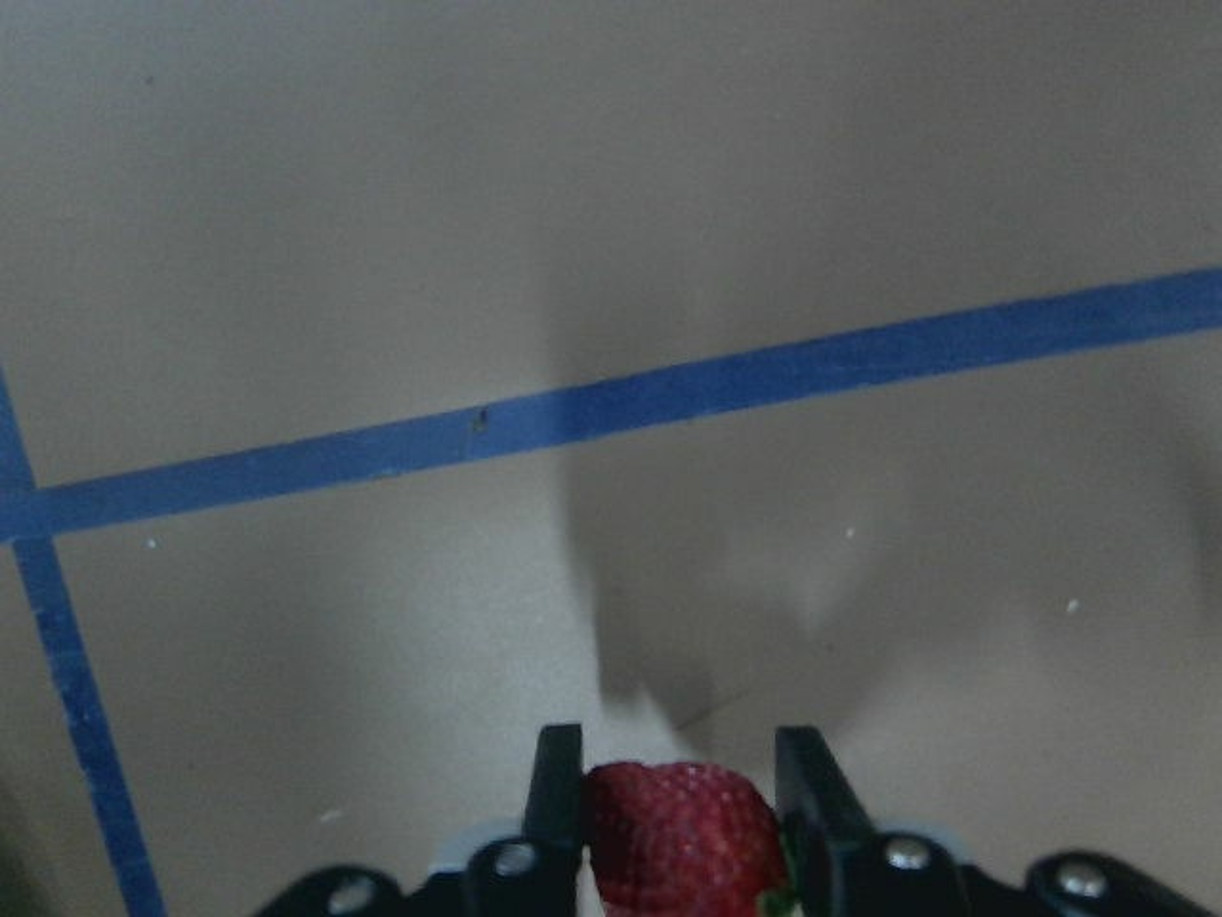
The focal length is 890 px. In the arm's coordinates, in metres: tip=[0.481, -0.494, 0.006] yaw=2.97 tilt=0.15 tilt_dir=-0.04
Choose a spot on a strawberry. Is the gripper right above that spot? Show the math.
Strawberry: at (684, 839)
Where the gripper would land: (681, 780)
Error right in the image ≈ 0.003 m
Error up in the image ≈ 0.005 m (measured in the arm's xy plane; from this camera angle, the point appears below the landing spot)
Image right, in the arm's axes = (cos(yaw), sin(yaw)) = (cos(2.97), sin(2.97)) = (-0.985, 0.171)
Image up, in the arm's axes = (-sin(yaw), cos(yaw)) = (-0.171, -0.985)
Move = error right × image right + error up × image up = 0.003 × (-0.985, 0.171) + 0.005 × (-0.171, -0.985) = (-0.004, -0.004) m
Goal = tip + move = (0.481, -0.494) + (-0.004, -0.004) = (0.477, -0.498) m
Distance to move = √((-0.004)² + (-0.004)²) = 0.006 m
Lined up (within 0.02 m)? 0.006 < 0.02, so yes
